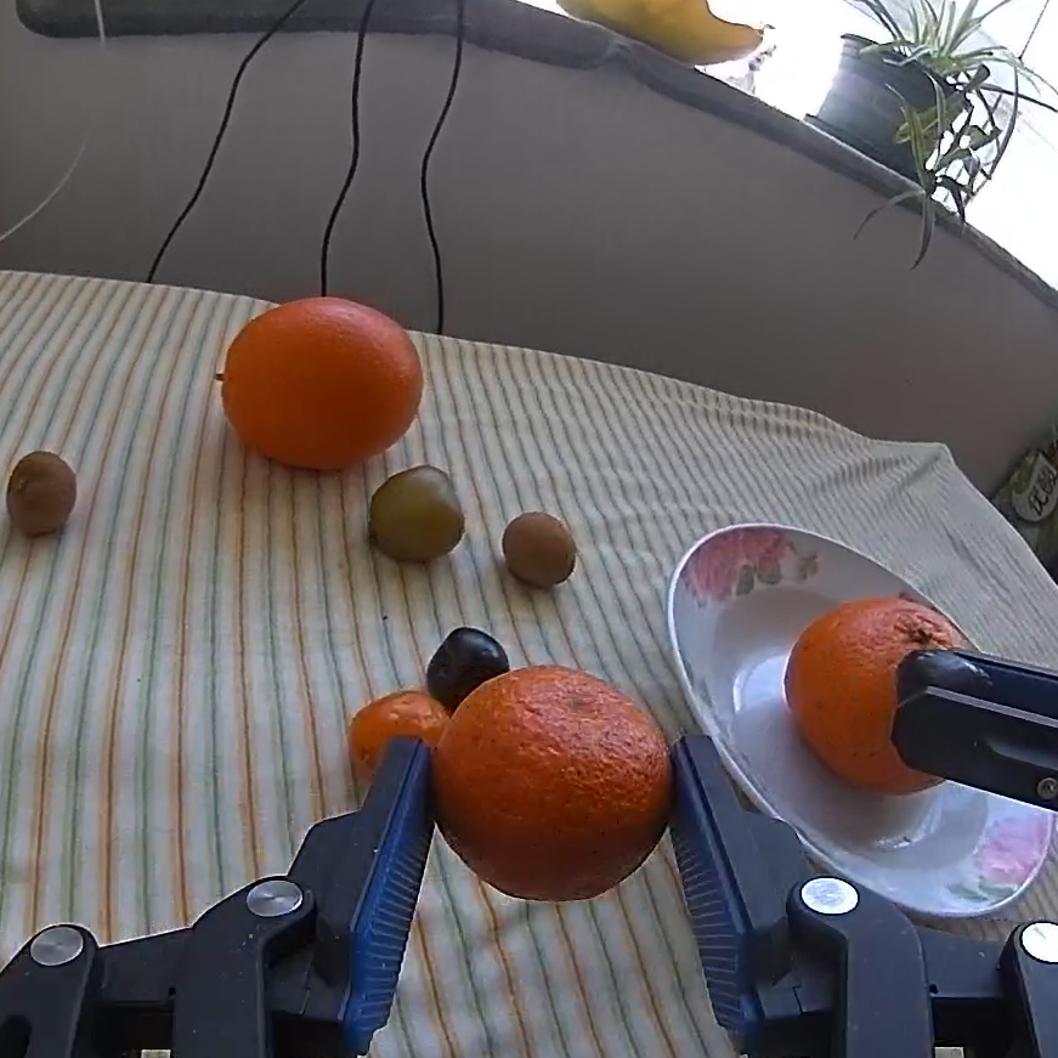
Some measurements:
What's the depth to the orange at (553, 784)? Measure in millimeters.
Maybe 92 millimeters.
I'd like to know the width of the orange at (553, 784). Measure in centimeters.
Maybe 3.2 centimeters.
